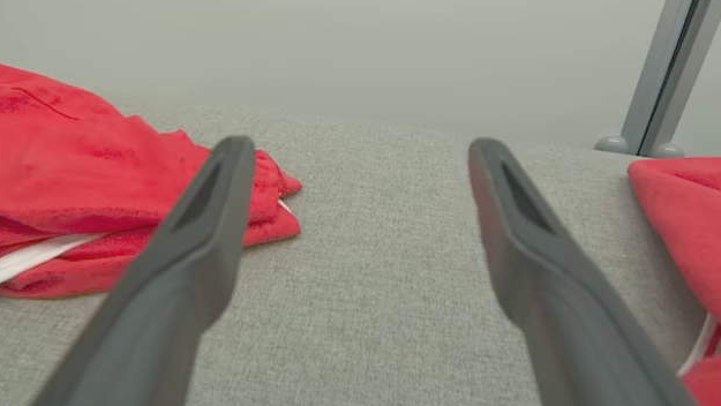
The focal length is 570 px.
Prompt: What's the depth of the spot at pixel (243,335) in this frame?
A) 59 mm
B) 29 mm
C) 121 mm
D) 248 mm
Response: D) 248 mm

Prompt: Which of these two is further from the camera: the spot at pixel (553,179), the spot at pixel (455,97)?
A) the spot at pixel (455,97)
B) the spot at pixel (553,179)
Response: A) the spot at pixel (455,97)

Prompt: Compare the depth of the spot at pixel (263,301) and the spot at pixel (411,89). Which is farther?
A) the spot at pixel (263,301)
B) the spot at pixel (411,89)
Response: B) the spot at pixel (411,89)

Prompt: please estimate depth for the spot at pixel (436,107)
A) 149 mm
B) 712 mm
C) 326 mm
Response: B) 712 mm

Prompt: How far is the spot at pixel (85,22) away from the spot at pixel (243,335)?
A) 1143 mm
B) 2053 mm
C) 636 mm
Response: C) 636 mm

Prompt: What depth does the camera see the spot at pixel (85,22) at?
A) 441 mm
B) 721 mm
C) 270 mm
Response: B) 721 mm

